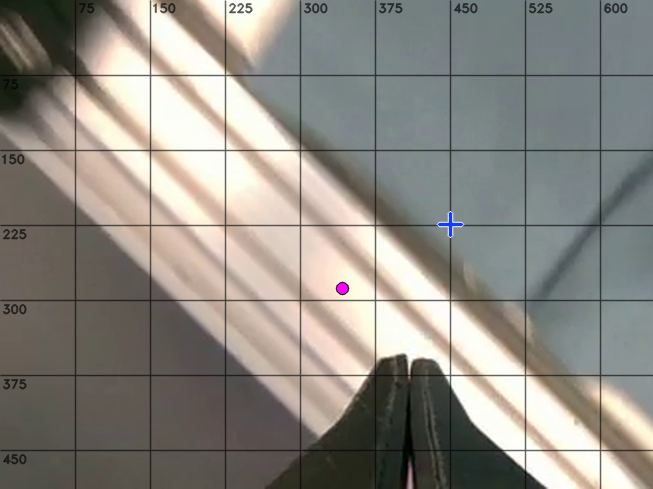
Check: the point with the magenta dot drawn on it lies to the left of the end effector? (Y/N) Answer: Y
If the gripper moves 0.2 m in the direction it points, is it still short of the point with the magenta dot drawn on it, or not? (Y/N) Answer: N
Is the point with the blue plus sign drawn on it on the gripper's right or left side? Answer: Right, as far as I can tell.
